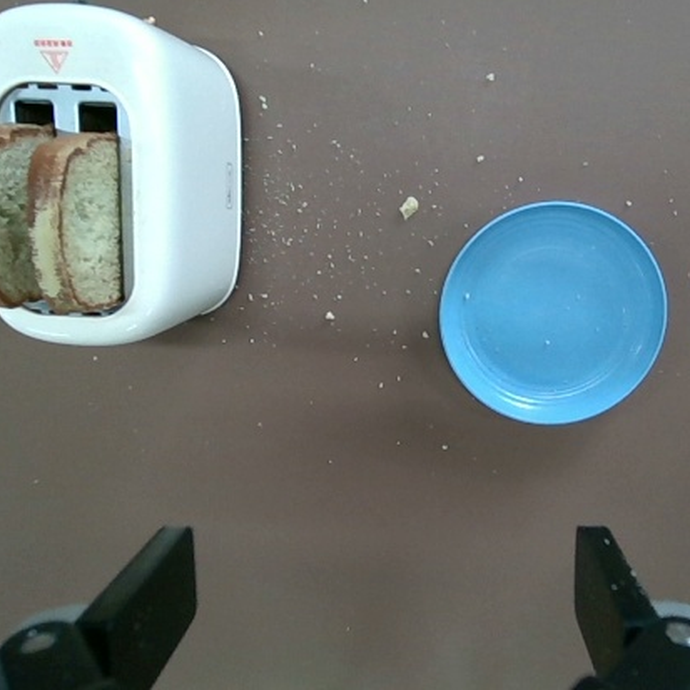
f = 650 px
How far forward until the jaws are level with the blue plate located at (553, 301)?
Options: 108mm | 267mm | 170mm | 420mm

420mm

How far are the gripper fingertips from the bread slice located at (76, 209)?
Options: 309mm | 146mm

309mm

Gripper needs to go left or right to reach the blue plate located at (553, 301)?
Options: left | right

right

